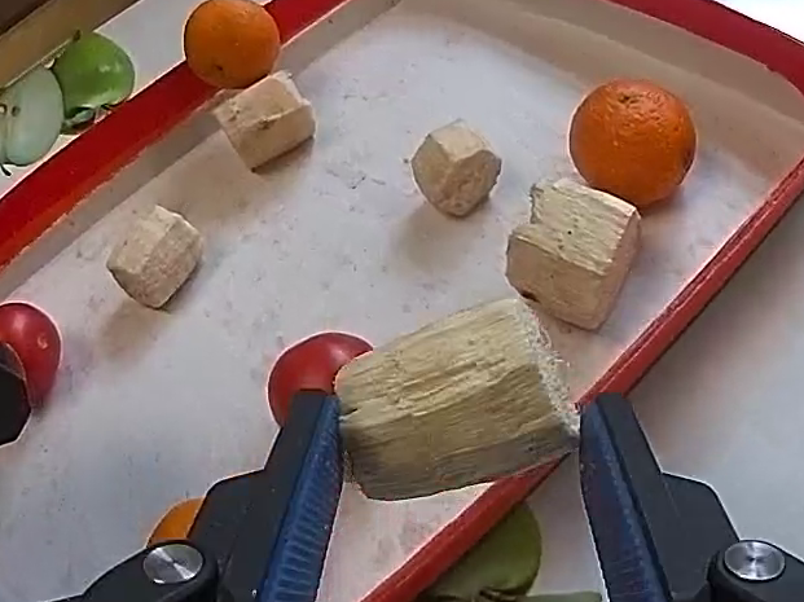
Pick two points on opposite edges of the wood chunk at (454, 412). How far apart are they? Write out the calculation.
True size ~ 2.6 cm
Endpoints: (425, 327), (479, 482)
Apparent size = sqrt((479 - 425)**2 + (482 - 327)**2) = 164 px
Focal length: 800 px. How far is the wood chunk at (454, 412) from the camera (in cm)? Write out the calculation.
Depth = focal length * true size / apparent size = 800 * 2.6 / 164 = 12.7 cm
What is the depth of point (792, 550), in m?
0.157
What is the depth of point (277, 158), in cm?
28.6
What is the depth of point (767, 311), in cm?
20.1
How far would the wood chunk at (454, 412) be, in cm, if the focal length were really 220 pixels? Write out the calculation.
Depth = focal length * true size / apparent size = 220 * 2.6 / 164 = 3.5 cm
